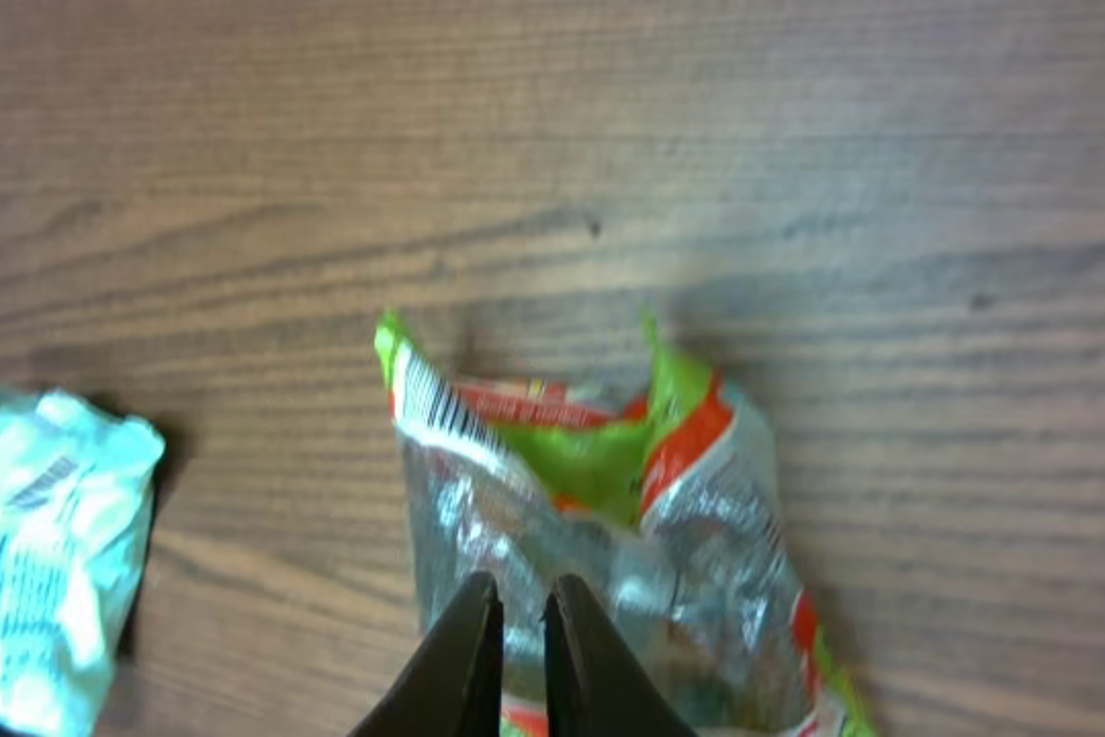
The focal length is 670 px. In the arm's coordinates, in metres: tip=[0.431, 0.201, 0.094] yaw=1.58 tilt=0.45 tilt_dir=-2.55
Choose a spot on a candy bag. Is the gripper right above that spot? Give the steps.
Candy bag: pixel (582, 482)
Where the gripper would land: (598, 487)
Gap right in the image ≈ -0.005 m
Gap up in the image ≈ 0.001 m
Image right, in the arm's axes = (cos(yaw), sin(yaw)) = (cos(1.58), sin(1.58)) = (-0.009, 1.000)
Image up, in the arm's axes = (-sin(yaw), cos(yaw)) = (-1.000, -0.009)
Move = gap right × image right + gap up × image up = -0.005 × (-0.009, 1.000) + 0.001 × (-1.000, -0.009) = (-0.001, -0.005) m
Target = tip + move = (0.431, 0.201) + (-0.001, -0.005) = (0.430, 0.196) m
Length of the move = √((-0.001)² + (-0.005)²) = 0.005 m
Lined up (within 0.02 m)? 0.005 < 0.02, so yes
